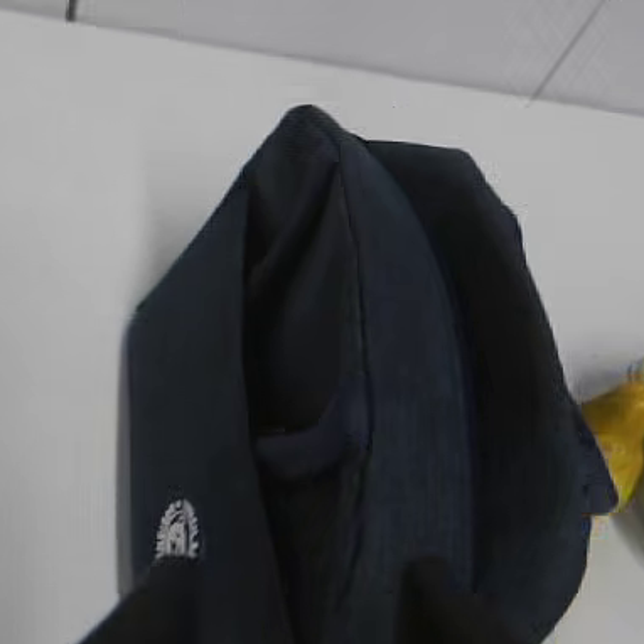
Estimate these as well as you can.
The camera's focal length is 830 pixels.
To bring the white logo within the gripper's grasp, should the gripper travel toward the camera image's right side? no
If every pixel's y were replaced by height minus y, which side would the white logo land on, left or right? left
